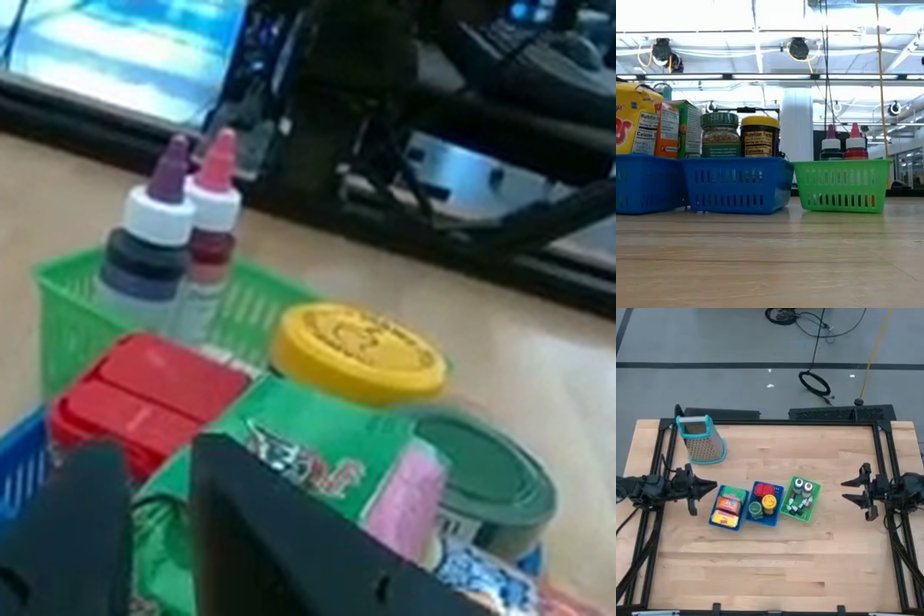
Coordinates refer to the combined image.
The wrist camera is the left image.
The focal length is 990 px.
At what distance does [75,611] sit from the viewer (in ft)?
0.214

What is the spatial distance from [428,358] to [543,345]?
38.8 cm

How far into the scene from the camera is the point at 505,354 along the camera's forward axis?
2.052 ft

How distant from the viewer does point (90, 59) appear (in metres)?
3.847

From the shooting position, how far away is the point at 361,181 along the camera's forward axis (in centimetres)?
76.3

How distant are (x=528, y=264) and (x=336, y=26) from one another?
0.705 feet

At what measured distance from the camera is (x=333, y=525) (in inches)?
3.33

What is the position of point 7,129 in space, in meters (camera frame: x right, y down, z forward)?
(-0.223, -0.134, 0.712)

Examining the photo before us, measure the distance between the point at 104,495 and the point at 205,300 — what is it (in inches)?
13.33

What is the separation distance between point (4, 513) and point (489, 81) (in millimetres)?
908

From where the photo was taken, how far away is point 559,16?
0.558 meters

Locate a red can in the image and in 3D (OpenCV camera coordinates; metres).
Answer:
(150, 385), at (-0.045, 0.022, 0.279)

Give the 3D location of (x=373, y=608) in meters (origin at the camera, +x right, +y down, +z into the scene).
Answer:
(0.004, 0.020, 0.070)

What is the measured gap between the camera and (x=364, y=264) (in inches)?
27.41

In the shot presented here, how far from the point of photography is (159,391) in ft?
0.911
